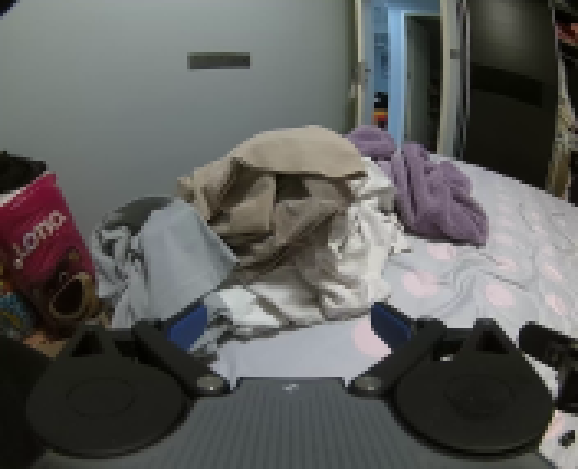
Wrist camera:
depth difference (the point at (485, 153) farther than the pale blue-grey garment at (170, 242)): 1483 millimetres
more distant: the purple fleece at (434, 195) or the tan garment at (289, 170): the purple fleece
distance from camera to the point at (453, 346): 86 millimetres
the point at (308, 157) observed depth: 362 millimetres
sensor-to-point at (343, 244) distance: 433 millimetres
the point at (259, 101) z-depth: 1558 millimetres
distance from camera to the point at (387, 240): 478 millimetres
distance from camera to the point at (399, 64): 2815 millimetres
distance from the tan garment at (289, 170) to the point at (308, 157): 35 millimetres
